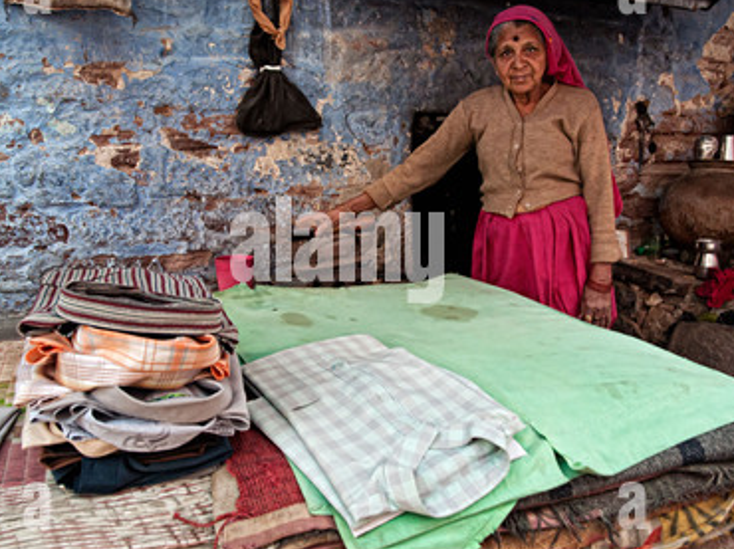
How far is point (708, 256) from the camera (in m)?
3.701
